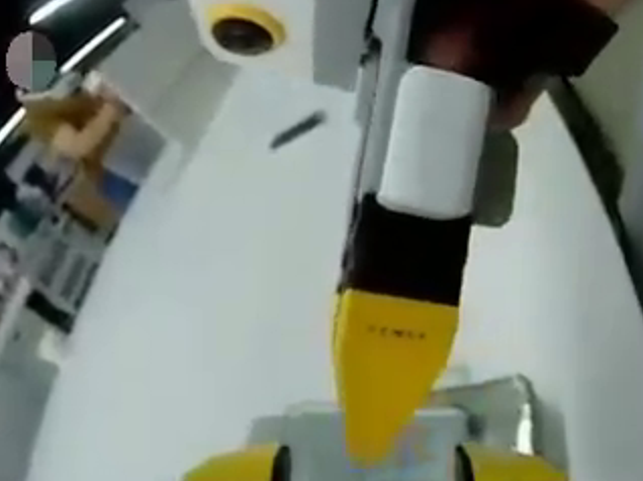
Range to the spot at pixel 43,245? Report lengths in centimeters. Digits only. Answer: 257.5
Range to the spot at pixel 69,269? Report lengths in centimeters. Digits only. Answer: 263.3
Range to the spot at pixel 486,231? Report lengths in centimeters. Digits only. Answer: 36.5
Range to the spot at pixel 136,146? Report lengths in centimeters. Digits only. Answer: 147.4
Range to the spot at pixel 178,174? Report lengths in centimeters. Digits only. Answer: 114.4
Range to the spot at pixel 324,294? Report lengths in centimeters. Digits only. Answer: 45.0
